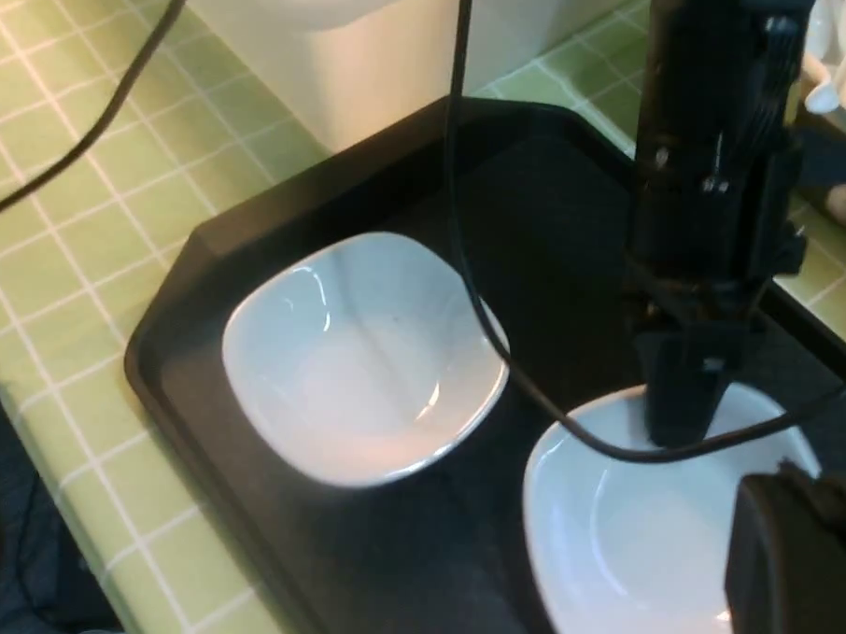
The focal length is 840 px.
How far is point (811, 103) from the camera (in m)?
0.429
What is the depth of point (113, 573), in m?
0.383
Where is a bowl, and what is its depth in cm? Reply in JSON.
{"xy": [362, 364], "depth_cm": 43.4}
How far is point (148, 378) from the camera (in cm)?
42.6
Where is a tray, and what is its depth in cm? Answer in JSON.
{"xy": [395, 557], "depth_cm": 38.6}
